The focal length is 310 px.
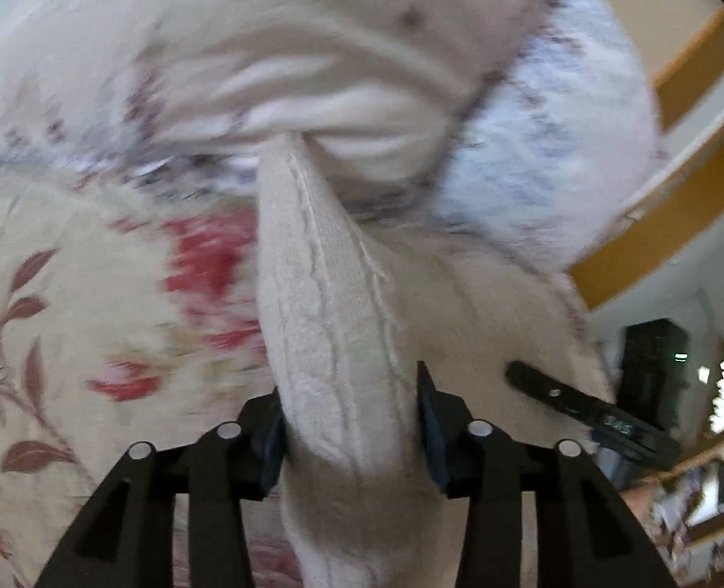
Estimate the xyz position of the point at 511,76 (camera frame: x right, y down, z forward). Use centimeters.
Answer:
(14.9, -21.4, 22.7)

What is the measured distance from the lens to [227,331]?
5.74 inches

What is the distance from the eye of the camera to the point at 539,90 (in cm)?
22.7

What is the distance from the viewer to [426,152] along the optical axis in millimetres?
230

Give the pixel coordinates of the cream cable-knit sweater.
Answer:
(327,319)

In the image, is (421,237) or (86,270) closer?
(86,270)

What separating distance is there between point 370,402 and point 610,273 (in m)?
1.849

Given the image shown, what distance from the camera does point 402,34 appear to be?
0.139m

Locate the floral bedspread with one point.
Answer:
[78,293]

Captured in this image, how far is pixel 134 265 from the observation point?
5.32 inches

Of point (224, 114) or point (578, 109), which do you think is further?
point (578, 109)

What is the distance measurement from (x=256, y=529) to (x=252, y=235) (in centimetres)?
16.0

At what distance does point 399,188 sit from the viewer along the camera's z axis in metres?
0.246

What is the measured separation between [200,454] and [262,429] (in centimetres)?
2.0

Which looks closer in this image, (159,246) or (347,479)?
(347,479)

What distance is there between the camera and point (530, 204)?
12.80 inches

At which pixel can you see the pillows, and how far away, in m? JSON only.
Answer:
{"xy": [306, 65], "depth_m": 0.136}

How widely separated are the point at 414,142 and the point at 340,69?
3.33 inches

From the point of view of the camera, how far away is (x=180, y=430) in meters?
0.113

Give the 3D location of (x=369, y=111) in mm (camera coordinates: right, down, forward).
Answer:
(6, -117, 176)
